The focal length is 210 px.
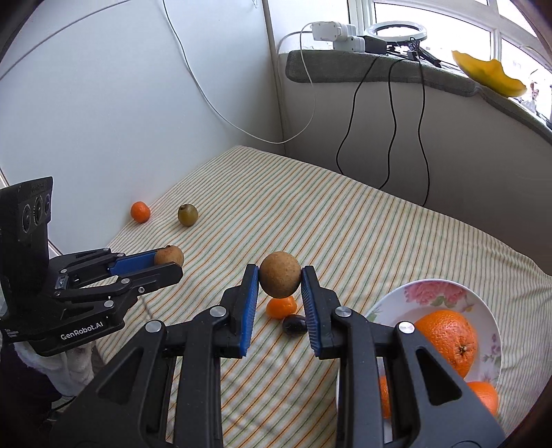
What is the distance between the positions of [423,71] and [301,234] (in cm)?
37.1

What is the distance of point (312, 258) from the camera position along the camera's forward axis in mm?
240

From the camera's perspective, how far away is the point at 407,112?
1.025ft

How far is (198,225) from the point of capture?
30.3cm

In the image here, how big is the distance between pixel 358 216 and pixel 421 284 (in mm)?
131

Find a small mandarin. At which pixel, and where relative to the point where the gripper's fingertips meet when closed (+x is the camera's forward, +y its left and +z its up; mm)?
[282, 308], offset (56, -4, -47)

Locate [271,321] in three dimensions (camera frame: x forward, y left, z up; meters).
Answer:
(0.192, 0.005, -0.101)

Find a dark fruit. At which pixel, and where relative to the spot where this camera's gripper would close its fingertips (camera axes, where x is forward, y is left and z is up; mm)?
(294, 325), offset (41, -15, -58)

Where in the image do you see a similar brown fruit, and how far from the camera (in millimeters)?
[279, 282], 108 millimeters

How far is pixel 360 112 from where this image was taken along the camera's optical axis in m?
0.38

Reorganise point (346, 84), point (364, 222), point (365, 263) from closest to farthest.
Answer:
point (365, 263) → point (364, 222) → point (346, 84)

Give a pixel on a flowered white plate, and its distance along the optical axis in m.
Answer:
(431, 289), 0.158 m

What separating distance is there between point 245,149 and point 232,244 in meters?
0.25

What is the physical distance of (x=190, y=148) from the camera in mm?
392

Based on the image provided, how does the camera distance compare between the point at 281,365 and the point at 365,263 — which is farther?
the point at 365,263

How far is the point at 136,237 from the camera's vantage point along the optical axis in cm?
30.3

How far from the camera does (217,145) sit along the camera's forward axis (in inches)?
17.39

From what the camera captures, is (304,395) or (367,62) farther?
(367,62)

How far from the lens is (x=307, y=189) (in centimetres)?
32.3

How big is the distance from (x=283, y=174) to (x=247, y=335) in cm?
31.1

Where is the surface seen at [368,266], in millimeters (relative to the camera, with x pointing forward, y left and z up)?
(220, -103, -55)
